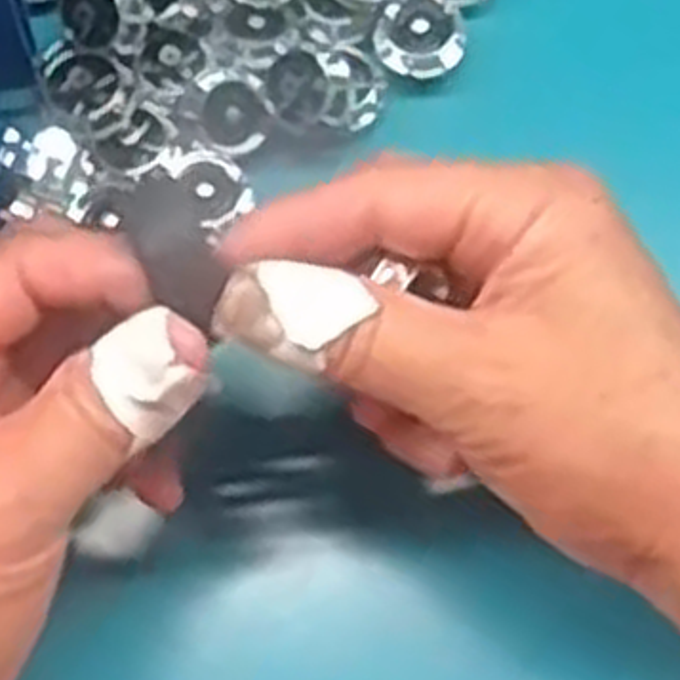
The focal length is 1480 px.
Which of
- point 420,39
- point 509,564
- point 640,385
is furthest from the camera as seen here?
point 420,39

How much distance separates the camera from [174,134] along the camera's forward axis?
0.407 meters

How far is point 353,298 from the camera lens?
0.310 meters

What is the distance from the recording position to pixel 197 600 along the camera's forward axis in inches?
15.01

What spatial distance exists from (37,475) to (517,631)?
13.6cm

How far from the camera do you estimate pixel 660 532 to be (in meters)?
0.302

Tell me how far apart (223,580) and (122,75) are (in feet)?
0.450

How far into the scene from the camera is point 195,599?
1.251 ft

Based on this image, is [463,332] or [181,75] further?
[181,75]

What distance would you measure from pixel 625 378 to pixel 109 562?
0.490 feet

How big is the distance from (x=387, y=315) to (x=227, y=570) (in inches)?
4.22

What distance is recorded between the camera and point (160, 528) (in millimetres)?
383

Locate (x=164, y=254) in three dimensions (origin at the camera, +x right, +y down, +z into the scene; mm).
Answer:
(-36, -18, 311)

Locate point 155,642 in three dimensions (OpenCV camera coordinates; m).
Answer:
(-0.046, 0.077, 0.378)

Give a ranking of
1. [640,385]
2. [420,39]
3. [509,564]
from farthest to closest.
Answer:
[420,39] → [509,564] → [640,385]

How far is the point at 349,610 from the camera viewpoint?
0.380 metres

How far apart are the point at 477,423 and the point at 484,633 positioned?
0.094 metres

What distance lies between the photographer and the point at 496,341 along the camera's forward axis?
299 millimetres

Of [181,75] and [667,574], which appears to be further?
[181,75]

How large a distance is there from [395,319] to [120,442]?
0.063 meters

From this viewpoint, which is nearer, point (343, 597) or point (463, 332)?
point (463, 332)

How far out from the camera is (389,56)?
1.374 feet

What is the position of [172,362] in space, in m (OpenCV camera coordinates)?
(-0.034, 0.005, 0.305)
